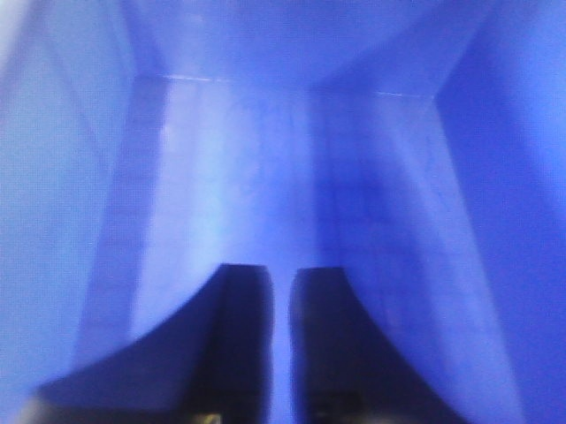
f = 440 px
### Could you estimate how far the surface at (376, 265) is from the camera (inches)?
about 13.7 in

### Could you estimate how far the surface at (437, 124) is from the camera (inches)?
about 17.1 in

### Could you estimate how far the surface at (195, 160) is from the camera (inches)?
about 15.0 in

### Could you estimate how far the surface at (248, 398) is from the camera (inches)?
about 2.7 in

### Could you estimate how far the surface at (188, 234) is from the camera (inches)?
about 13.4 in

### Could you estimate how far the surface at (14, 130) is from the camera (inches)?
about 8.3 in

